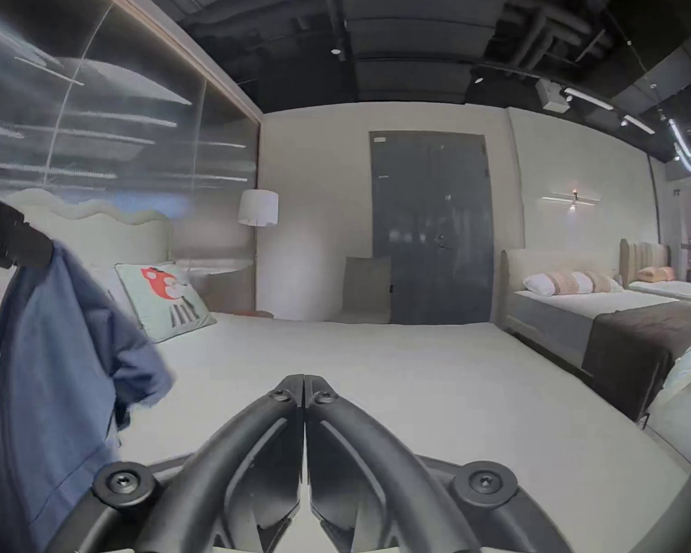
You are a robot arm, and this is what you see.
The spot at pixel (190, 276) — depth? Reply in plain English.
Answer:
Somewhere near 1.79 meters.
whats closer to the camera the spot at pixel (401, 66) or the spot at pixel (370, 172)
Reply in plain English.
Answer:
Should be the spot at pixel (401, 66).
Guess how far the spot at pixel (327, 175) is from the lens. Reply in plain English.
Answer:
Looks like 2.82 meters.
Is the camera more than 1 meter away from the spot at pixel (523, 170)?
Answer:
yes
What's the z-distance of the spot at pixel (413, 319) from the camera? Reply in plain English.
Answer:
Maybe 2.86 meters.
Depth to the spot at pixel (363, 218), please. Reply in plain English.
Answer:
The camera is 2.82 meters from the spot at pixel (363, 218).
Taking depth into account, what's the distance between the spot at pixel (327, 175) and the spot at pixel (370, 172)? Reply in plain English.
Answer:
Straight line: 0.50 meters.
